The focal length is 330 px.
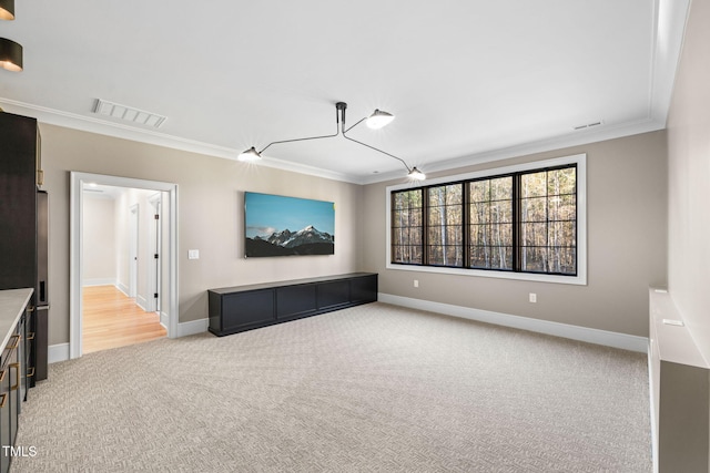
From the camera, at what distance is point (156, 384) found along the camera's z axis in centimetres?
296

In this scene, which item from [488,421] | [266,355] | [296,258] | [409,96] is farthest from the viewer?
[296,258]

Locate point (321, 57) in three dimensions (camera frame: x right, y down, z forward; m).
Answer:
(-0.25, -1.31, 2.43)

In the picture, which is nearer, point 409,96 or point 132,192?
point 409,96

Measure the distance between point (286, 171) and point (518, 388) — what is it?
4520 mm

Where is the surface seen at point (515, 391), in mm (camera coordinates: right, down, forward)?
(1368, 1325, 2840)

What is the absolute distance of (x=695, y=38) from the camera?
5.57 ft

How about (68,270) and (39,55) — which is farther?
(68,270)

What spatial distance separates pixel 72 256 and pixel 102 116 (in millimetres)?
1539

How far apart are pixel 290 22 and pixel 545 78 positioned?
6.85 feet

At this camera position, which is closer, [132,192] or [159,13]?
[159,13]

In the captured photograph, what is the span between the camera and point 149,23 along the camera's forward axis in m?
2.06

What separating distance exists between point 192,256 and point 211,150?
151 cm

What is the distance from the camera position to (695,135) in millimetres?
1759

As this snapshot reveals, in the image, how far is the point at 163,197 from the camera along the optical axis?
443cm

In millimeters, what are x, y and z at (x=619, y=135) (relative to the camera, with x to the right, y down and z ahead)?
(3106, -1185, 3906)

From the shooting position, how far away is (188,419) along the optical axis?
7.90 feet

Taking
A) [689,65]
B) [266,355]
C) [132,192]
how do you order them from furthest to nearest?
[132,192] > [266,355] > [689,65]

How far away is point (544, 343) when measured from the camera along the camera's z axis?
159 inches

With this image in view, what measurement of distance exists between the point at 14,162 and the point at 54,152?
46.4 inches

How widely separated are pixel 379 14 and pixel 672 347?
2322 millimetres

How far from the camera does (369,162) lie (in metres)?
5.58

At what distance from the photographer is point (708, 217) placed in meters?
1.41
